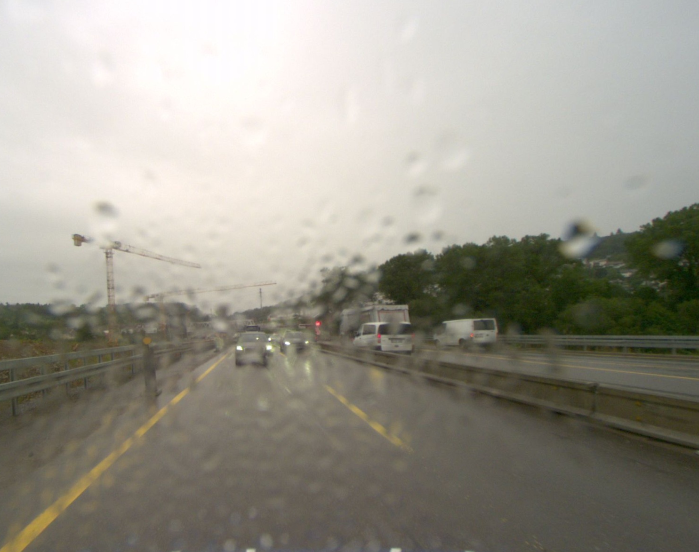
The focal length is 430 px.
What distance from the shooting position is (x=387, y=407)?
911cm

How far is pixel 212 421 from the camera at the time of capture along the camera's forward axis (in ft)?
23.9

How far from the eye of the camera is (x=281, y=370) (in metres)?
17.0

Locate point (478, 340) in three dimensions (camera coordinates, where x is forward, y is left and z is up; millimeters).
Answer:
(28605, -7486, -4077)

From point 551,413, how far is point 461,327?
2247 centimetres

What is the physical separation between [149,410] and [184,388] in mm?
1978

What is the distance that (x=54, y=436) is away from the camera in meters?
6.05

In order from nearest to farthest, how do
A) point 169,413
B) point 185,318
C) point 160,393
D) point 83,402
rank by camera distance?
1. point 169,413
2. point 83,402
3. point 160,393
4. point 185,318

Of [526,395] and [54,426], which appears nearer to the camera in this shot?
[54,426]

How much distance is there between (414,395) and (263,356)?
33.6ft

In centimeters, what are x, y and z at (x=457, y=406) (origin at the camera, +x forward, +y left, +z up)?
(941, -214, -274)

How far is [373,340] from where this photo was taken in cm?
2161

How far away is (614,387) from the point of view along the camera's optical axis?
12.7 m

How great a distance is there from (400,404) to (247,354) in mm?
10538

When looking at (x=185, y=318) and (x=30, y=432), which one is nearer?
(x=30, y=432)

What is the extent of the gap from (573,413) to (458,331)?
75.9ft

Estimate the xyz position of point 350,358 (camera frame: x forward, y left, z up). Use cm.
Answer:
(2205, 12, -417)

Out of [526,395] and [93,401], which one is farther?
[93,401]

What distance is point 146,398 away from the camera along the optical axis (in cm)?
949

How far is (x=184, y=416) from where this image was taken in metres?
7.76

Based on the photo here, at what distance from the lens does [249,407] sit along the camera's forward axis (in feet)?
29.1

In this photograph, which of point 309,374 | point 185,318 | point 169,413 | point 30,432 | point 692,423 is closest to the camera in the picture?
point 692,423

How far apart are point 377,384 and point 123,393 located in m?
7.41
